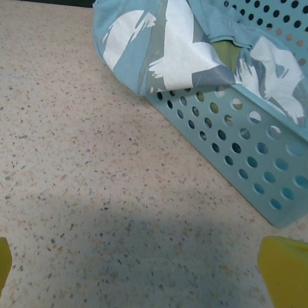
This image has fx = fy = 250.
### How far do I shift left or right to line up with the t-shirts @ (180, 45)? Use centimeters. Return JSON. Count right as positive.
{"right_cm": 3.0}

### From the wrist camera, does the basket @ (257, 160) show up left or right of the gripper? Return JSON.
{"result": "right"}

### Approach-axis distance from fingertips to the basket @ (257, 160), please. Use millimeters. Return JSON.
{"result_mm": 84}

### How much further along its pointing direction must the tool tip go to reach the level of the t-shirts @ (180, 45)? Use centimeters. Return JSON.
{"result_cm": 10.2}

